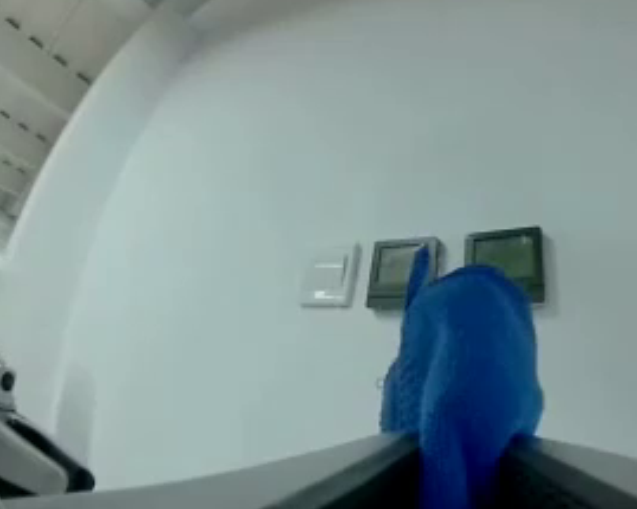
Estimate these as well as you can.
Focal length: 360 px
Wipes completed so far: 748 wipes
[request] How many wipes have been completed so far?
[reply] 748 wipes
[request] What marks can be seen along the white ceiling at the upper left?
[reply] rows of short dark dashes
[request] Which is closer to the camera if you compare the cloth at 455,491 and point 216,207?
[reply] cloth at 455,491
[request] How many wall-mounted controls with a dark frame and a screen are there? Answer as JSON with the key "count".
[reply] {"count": 2}
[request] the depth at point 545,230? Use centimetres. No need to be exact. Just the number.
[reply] 32
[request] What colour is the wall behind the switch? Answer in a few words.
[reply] white or pale grey
